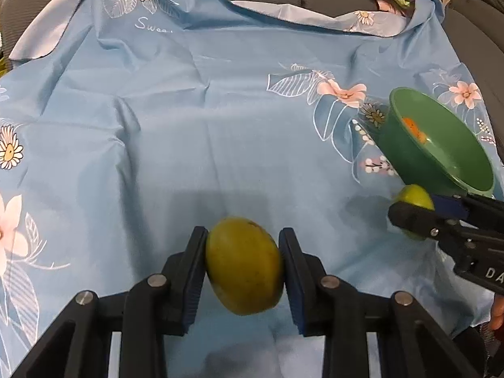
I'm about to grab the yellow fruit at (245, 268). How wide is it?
~3.1 centimeters
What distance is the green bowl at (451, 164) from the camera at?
~31.9 centimeters
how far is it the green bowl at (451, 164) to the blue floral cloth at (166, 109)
~45.5 centimeters
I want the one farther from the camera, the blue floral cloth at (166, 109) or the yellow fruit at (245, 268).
the blue floral cloth
